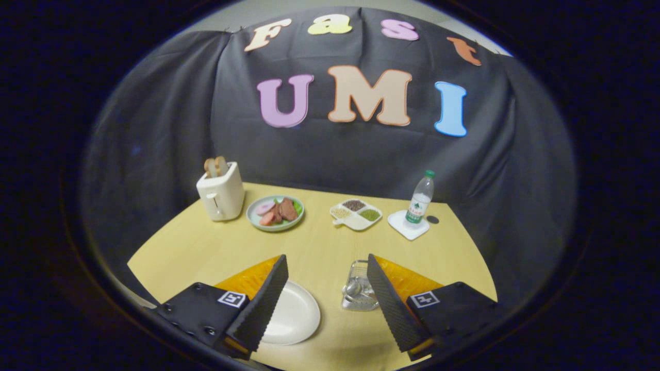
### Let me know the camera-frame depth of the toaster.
Looks like 46.4 centimeters.

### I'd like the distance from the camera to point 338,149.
67.7 centimeters.

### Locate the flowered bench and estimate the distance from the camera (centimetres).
This photo doesn't show any flowered bench.

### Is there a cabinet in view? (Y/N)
N

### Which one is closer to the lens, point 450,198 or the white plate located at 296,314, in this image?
The white plate located at 296,314.

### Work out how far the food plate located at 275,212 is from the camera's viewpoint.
Somewhere near 55.0 centimeters.

